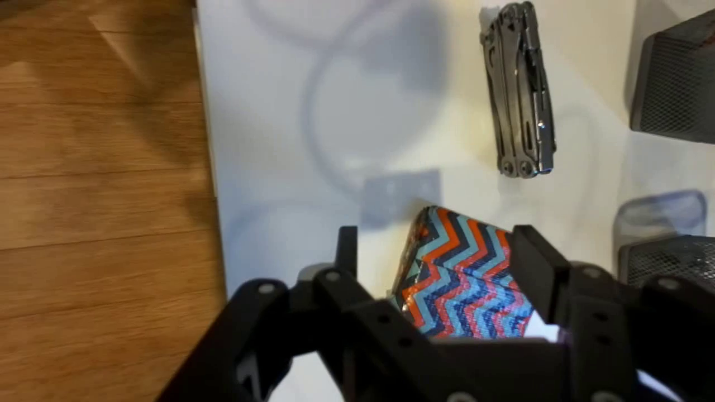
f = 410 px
distance camera pixel (34, 348) -> Pixel (34, 348) is at a depth of 0.847 meters.
How far is pixel (155, 67) from where the picture was taken? -> Pixel (155, 67) lies at roughly 0.848 meters from the camera.
Estimate the distance between the camera and pixel (687, 104). -> The depth of pixel (687, 104) is 0.262 meters.
need distance pixel (34, 348) to pixel (545, 202) -> The distance of pixel (34, 348) from pixel (545, 202) is about 1.024 meters.
Figure out whether pixel (346, 25) or pixel (545, 202) is nearer the camera. -> When pixel (545, 202) and pixel (346, 25) are compared by distance to the camera, the closer is pixel (346, 25).
What's the depth of pixel (212, 341) in this frame? -> The camera is separated from pixel (212, 341) by 0.094 meters.
